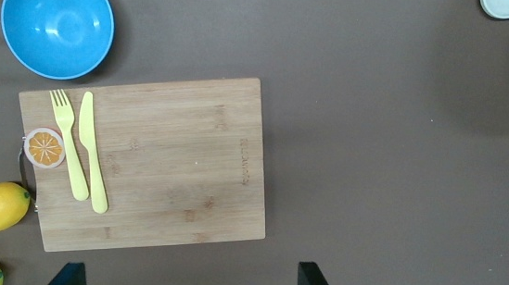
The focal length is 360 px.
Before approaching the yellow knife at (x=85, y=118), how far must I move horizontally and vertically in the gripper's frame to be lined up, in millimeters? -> To line the gripper up with the yellow knife at (x=85, y=118) in its own frame, it should move 167 mm left and 55 mm up.
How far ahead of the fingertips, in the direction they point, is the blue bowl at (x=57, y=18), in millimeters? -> The fingertips would come level with the blue bowl after a forward move of 316 mm.
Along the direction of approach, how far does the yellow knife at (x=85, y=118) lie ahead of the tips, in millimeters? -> Along the gripper's pointing direction, the yellow knife lies ahead of the fingertips by 332 mm.
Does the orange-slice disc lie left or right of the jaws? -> Measured against the claw, the orange-slice disc lies left.
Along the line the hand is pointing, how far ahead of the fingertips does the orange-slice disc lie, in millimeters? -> Projected onto the approach axis, the distance from the fingertips to the orange-slice disc comes to 332 mm.
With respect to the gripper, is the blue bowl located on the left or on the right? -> Horizontally, the blue bowl is offset from the gripper to the left.
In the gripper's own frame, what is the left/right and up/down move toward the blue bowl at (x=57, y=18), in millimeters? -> The alignment correction needed for the blue bowl at (x=57, y=18) in the gripper's own frame is 196 mm left and 185 mm up.
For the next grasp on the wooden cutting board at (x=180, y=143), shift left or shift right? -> Relative to my fingers, the wooden cutting board is on my left.
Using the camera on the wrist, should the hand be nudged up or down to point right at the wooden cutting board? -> For the fingers to point right at the wooden cutting board, the wrist-cam view says move up.
